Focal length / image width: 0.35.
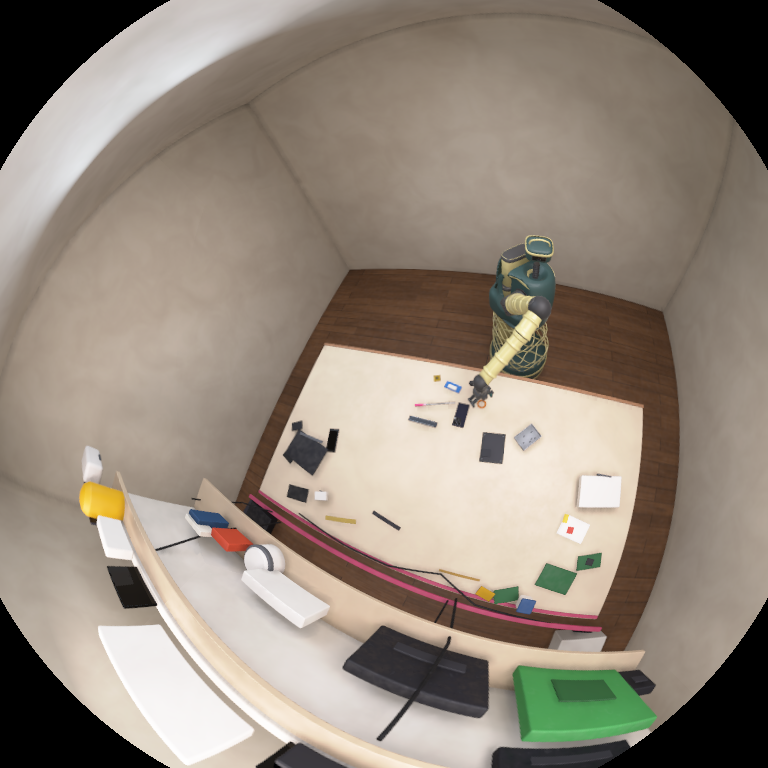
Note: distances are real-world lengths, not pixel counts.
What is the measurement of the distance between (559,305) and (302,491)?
3.140 metres

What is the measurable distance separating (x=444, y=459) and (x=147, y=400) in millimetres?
2464

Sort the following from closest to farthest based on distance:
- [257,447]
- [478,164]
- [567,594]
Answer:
[567,594] < [478,164] < [257,447]

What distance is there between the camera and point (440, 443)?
1.536 metres

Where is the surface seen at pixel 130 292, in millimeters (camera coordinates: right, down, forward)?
(-2049, -739, 1347)

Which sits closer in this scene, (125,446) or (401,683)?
(401,683)

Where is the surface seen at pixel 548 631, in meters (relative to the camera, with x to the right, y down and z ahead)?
(1.372, 2.064, 1.195)

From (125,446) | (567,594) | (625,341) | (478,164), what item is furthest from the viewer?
(625,341)

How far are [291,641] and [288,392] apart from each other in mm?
2832

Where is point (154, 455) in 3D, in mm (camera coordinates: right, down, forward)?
(-2156, 672, 1766)

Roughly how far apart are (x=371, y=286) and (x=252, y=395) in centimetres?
214.0

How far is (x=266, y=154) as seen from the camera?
1.978 metres

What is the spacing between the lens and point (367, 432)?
1726 millimetres

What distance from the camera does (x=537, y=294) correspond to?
1.394 m

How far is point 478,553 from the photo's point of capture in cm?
117.8

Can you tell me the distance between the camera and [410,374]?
181.1 cm

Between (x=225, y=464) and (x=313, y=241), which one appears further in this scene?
(x=313, y=241)

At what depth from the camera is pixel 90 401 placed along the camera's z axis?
1163mm

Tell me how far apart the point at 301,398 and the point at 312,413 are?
0.616 feet

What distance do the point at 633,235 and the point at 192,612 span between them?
3871 mm

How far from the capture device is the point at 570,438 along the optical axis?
1266 mm

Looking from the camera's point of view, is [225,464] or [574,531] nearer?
[574,531]

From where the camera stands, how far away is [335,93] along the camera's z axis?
4.418 feet
